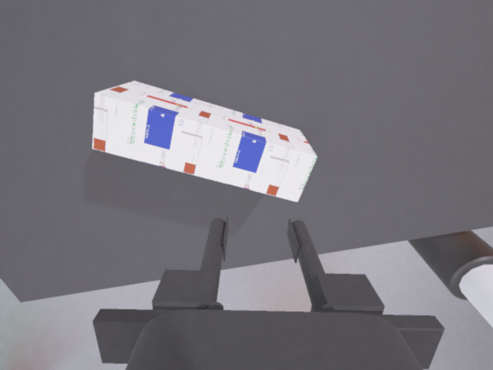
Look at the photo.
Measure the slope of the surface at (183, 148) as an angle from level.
0 deg.
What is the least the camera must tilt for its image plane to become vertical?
63 deg.
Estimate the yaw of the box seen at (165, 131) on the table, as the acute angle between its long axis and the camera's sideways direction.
16 deg.
